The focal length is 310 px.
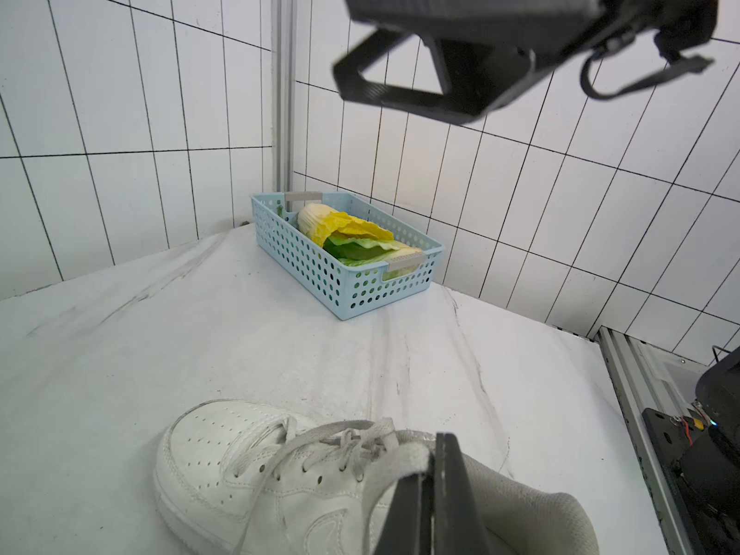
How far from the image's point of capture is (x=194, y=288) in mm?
444

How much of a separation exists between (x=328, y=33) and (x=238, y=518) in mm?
656

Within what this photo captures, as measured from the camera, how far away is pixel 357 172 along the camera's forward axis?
0.636 m

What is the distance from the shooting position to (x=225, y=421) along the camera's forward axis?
22.0 centimetres

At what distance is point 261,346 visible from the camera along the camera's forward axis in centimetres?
37.1

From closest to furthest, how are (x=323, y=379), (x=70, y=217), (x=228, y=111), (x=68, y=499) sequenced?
(x=68, y=499) < (x=323, y=379) < (x=70, y=217) < (x=228, y=111)

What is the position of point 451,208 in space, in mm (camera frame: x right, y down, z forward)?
(157, -123, 574)

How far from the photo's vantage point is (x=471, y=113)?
14.0cm

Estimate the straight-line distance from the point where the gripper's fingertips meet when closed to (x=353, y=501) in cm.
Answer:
8.6

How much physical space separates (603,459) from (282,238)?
0.487 meters

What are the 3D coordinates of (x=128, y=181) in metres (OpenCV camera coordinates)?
(-0.324, -0.123, 0.480)

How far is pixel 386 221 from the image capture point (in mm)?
600

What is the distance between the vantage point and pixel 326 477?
0.170 metres

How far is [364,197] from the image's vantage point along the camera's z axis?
2.121ft

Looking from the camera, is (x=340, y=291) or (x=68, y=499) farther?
(x=340, y=291)

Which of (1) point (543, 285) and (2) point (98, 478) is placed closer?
(2) point (98, 478)

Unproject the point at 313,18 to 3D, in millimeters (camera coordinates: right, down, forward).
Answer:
(-95, -429, 573)

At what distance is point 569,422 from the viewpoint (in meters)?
0.330

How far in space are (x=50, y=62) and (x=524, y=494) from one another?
57.3 cm

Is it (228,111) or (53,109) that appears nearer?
(53,109)

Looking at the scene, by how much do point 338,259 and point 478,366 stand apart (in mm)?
242

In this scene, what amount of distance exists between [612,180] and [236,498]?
0.586m

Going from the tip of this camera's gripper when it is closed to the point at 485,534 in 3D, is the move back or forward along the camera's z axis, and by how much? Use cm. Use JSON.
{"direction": "back", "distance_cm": 3.6}

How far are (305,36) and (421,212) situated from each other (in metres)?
0.364

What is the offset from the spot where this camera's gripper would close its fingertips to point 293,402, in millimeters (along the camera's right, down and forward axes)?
(-85, 62, 220)

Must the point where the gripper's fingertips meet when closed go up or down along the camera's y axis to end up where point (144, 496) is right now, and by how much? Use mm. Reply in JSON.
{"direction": "down", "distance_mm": 90}

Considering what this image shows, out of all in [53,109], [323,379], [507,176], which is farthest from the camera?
[507,176]
